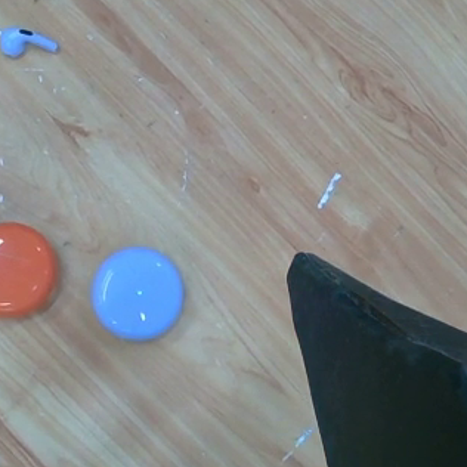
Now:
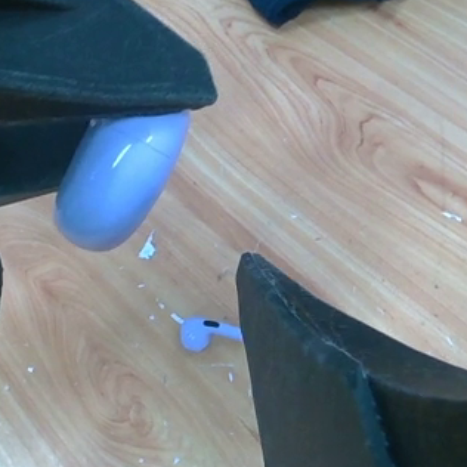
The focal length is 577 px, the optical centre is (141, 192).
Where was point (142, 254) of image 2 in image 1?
out of view
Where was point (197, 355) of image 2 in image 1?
[13, 61]
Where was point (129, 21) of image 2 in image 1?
moved
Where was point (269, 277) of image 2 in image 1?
on the gripper
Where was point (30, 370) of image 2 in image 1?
out of view
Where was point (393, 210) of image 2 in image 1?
out of view
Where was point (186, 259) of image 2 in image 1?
out of view
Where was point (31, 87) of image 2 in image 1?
moved
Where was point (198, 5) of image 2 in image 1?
out of view
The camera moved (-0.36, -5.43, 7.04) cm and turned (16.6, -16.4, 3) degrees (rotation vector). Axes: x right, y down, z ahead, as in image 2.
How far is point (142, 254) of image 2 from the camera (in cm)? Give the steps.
Match in image 1: out of view, so can't triangulate
Depth ≈ 31.2 cm
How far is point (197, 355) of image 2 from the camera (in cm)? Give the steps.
Match in image 1: (13, 61)
Lens distortion: small
Without the rotation = (13, 61) rotated by (-16.6, 16.4, -3) degrees = (180, 235)
Shift in y = 235 - 355 = -120 px
Pixels from centre = 235 - 192 = 43 px
Depth = (focal length * move down - pixels from centre * move ahead) / shift = (577 * (-5.43) - 43 * 7.04) / (-120) = (-3133.11 - 302.72) / (-120) = -3435.83 / (-120) = 28.6 cm
